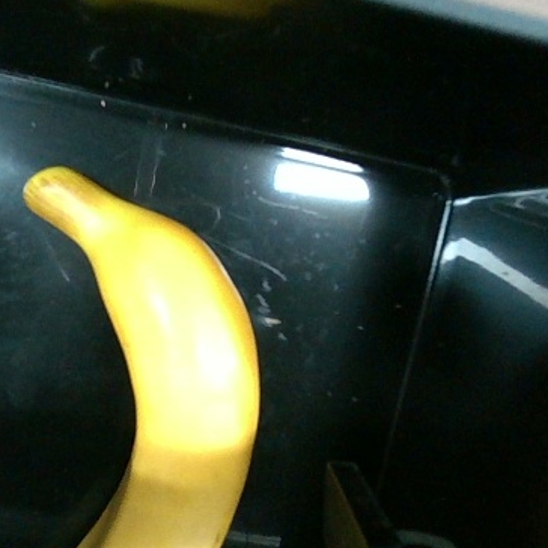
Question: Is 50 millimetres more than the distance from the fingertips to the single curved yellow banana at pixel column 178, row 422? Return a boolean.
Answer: true

